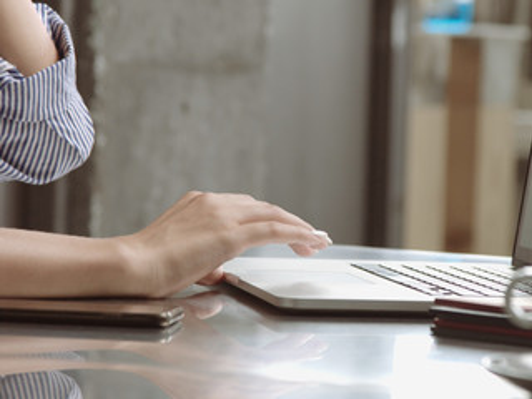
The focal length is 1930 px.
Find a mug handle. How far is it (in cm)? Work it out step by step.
Location: (517, 310)
Edge pixels: (524, 328), (531, 266)
Size in pixels = sqrt((531 - 524)**2 + (328 - 266)**2) = 62 px
True size ~ 3.1 cm
Distance = focal length * true size / size in pixels = 1930 * 3.1 / 62 = 96.5 cm
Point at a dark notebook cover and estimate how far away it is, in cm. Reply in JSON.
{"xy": [482, 323], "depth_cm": 116.2}
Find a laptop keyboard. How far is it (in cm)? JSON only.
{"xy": [449, 278], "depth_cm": 138.7}
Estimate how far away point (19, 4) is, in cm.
157.3
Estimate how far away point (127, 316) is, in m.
1.18
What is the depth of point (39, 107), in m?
1.55
